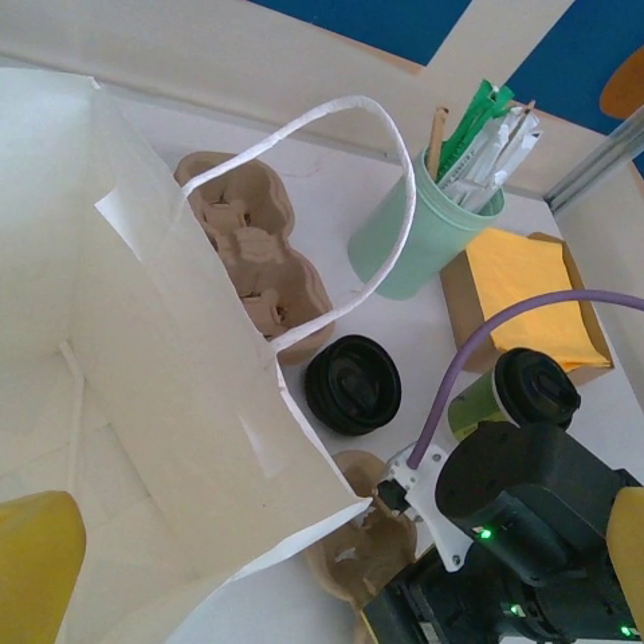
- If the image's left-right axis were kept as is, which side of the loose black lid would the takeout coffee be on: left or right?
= right
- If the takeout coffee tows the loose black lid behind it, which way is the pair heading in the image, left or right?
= right
